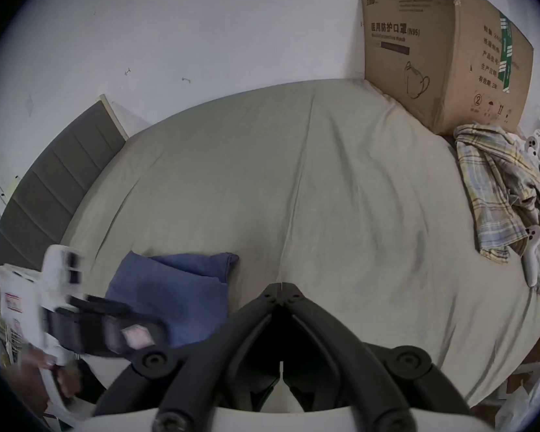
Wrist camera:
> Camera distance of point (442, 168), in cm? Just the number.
26.8
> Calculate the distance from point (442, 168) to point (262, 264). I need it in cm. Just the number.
41.1
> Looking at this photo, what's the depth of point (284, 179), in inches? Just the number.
13.2
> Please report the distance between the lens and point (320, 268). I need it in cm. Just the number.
22.7
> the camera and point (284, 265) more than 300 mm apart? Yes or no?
no
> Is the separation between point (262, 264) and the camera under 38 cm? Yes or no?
yes
